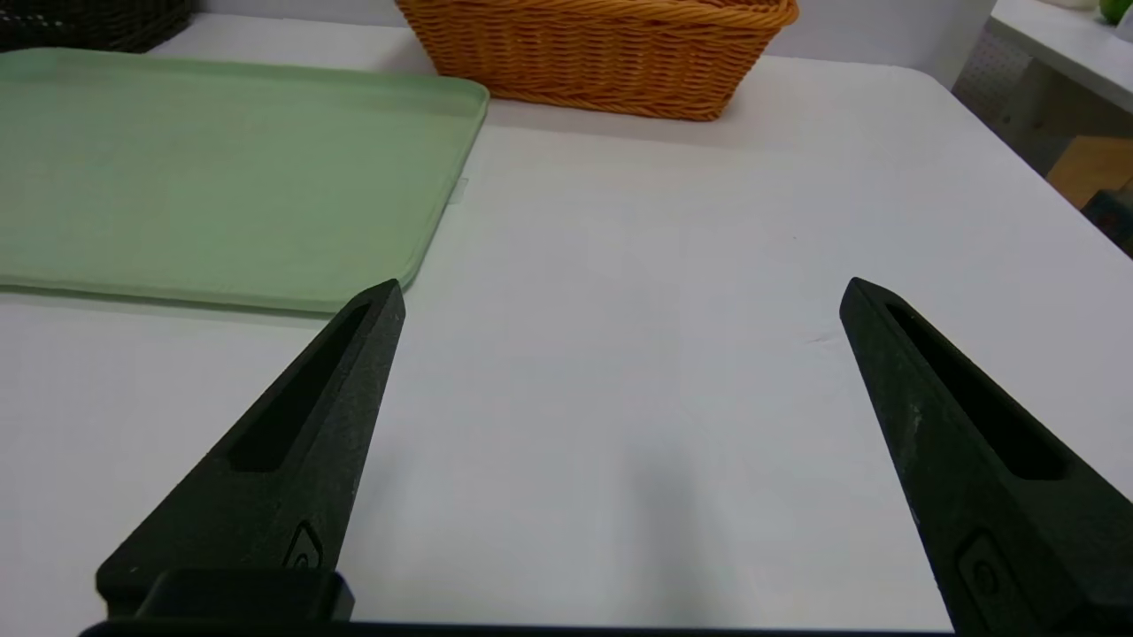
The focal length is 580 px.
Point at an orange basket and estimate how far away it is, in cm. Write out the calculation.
Position in the image: (651, 58)
Edges: (432, 60), (756, 60)
Size in the image = 756 - 432 = 324 px
Physical size ~ 24.0 cm
Depth = focal length * physical size / size in the image = 580 * 24.0 / 324 = 43.0 cm
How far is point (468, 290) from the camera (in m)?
0.286
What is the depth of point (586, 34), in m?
0.392
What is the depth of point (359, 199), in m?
0.338
